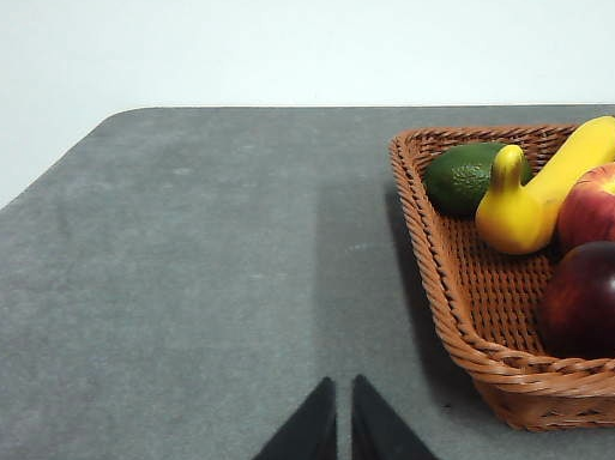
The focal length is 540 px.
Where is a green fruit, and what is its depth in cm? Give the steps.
Location: (466, 175)
Edges: (443, 211), (470, 144)
Apparent span = sqrt((470 - 443)^2 + (211 - 144)^2) = 72 px
True span ≈ 5.4 cm
Distance = focal length * true span / apparent span = 540 * 5.4 / 72 = 40.5 cm
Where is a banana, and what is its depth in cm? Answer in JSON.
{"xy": [538, 189], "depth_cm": 35.8}
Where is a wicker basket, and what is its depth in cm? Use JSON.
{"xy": [574, 387], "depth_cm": 21.1}
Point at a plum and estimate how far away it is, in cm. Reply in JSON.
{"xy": [609, 298], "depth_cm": 25.6}
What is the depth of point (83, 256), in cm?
39.8
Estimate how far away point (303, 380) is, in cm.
29.4
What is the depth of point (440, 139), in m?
0.444
